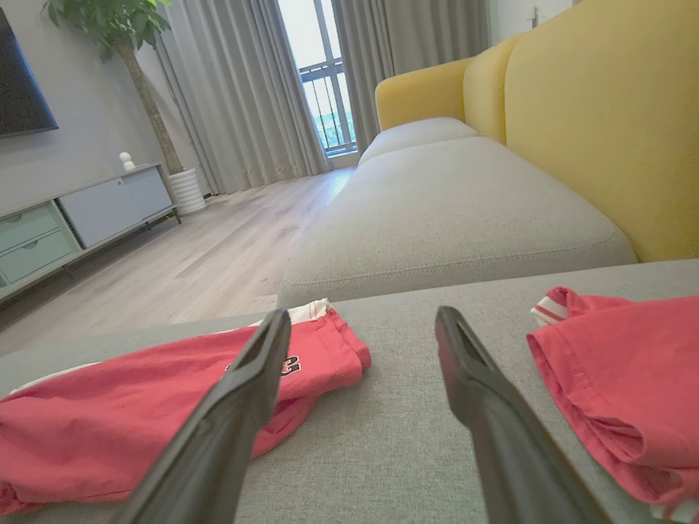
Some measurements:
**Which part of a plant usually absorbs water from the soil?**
The roots

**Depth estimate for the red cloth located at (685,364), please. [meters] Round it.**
0.2 meters

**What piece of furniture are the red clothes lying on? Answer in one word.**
Sofa

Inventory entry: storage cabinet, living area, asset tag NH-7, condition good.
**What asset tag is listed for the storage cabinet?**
The storage cabinet's asset tag is NH-7.

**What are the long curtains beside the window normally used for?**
They are normally used to block light and give privacy.

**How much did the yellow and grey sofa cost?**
The photo can't show what the sofa cost, so I can't tell.

